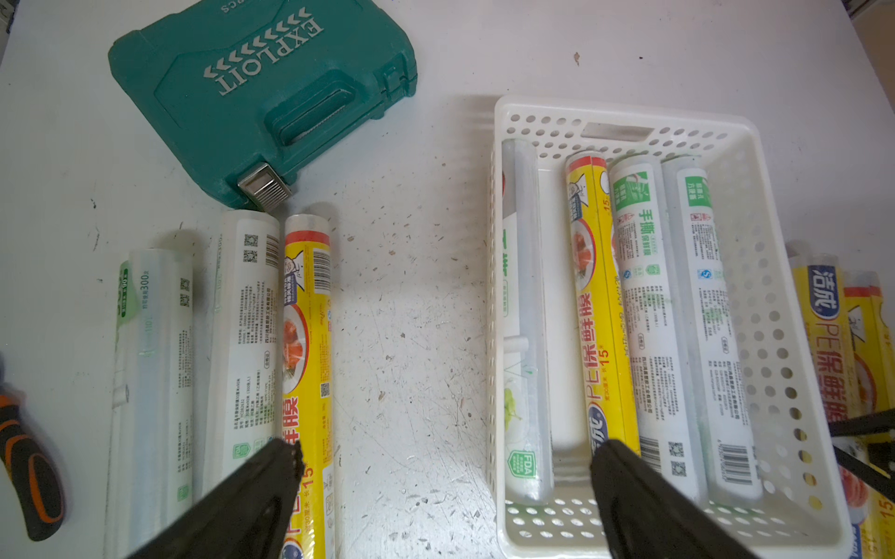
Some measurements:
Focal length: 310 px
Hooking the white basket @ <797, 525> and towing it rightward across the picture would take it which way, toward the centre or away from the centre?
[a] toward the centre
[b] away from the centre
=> [b] away from the centre
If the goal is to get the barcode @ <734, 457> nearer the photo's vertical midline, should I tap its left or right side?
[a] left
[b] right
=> [b] right
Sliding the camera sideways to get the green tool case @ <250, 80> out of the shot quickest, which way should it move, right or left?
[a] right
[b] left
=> [a] right
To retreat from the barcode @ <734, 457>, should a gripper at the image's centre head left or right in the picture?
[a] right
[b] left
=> [b] left
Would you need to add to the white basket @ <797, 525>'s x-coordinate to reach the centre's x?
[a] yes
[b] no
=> [b] no
